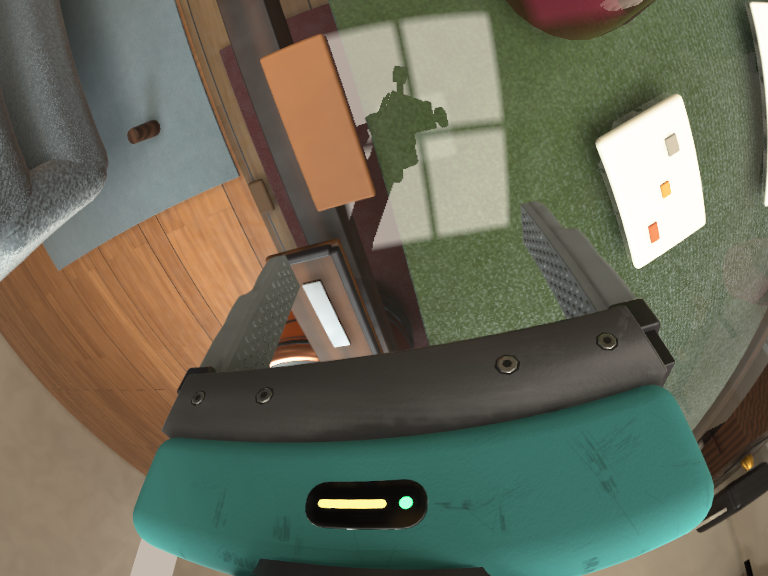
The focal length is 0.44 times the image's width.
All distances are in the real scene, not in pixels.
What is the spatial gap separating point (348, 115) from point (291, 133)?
54mm

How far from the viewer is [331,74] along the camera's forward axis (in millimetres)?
239

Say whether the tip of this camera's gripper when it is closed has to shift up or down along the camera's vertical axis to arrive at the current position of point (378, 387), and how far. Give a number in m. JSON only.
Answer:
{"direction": "down", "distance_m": 0.038}

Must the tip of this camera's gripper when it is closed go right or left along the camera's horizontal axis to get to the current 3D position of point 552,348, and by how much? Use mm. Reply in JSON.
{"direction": "right", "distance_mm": 23}

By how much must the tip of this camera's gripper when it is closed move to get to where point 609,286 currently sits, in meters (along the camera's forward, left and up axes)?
(-0.071, -0.056, -0.019)

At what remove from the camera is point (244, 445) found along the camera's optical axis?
0.188ft

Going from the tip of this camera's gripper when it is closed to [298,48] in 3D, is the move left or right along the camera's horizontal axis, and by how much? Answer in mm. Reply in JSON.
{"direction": "left", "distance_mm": 81}

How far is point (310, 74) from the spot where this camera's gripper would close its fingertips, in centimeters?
19.7

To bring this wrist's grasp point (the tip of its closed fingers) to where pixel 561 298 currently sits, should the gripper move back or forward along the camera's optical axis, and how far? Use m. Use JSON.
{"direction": "back", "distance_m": 0.047}

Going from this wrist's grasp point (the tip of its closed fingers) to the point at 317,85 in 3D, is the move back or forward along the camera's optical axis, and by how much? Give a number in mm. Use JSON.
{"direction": "forward", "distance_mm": 94}

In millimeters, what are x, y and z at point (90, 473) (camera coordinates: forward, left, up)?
(2707, 3888, -2458)

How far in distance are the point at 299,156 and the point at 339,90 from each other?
7.1 centimetres

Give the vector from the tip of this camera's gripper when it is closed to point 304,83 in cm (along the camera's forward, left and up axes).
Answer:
(9.2, 7.7, 15.6)

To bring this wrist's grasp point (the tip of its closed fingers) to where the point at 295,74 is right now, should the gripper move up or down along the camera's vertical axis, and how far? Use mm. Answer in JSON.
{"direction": "up", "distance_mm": 163}

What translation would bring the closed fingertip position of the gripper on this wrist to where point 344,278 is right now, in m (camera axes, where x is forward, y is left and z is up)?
(0.193, 0.049, -0.009)

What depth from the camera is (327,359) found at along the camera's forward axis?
0.440 metres

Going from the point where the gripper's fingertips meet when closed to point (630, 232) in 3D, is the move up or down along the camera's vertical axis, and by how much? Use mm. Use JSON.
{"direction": "up", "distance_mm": 43}

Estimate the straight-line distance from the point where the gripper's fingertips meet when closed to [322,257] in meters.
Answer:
0.194

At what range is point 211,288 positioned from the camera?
1.388 metres

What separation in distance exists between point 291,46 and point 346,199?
153 mm
